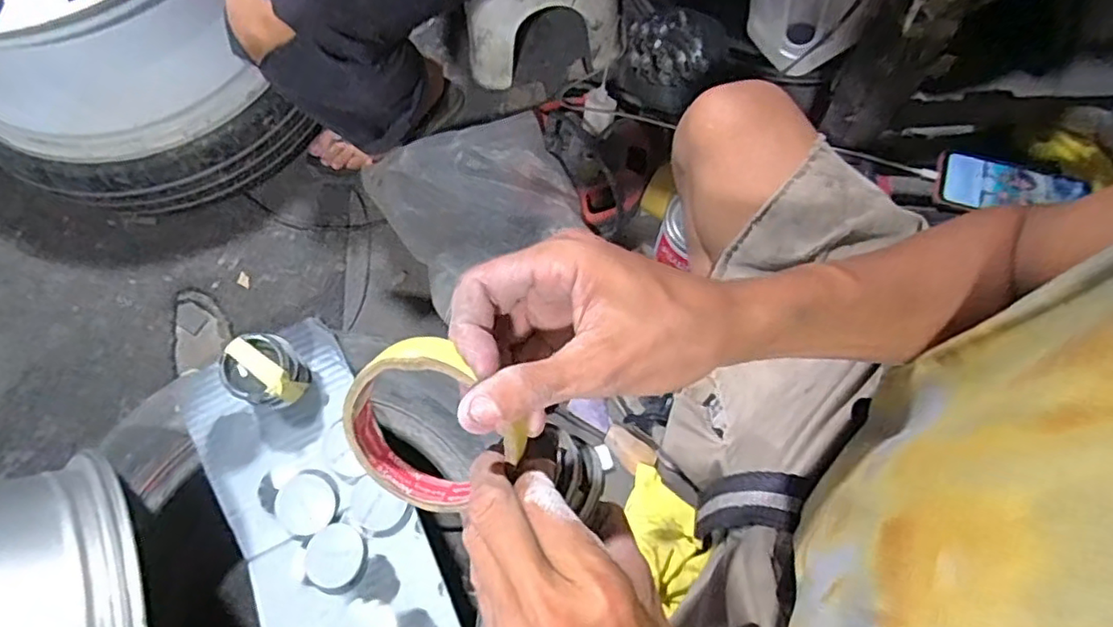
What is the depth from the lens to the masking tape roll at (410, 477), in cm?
30.3
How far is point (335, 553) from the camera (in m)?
0.62
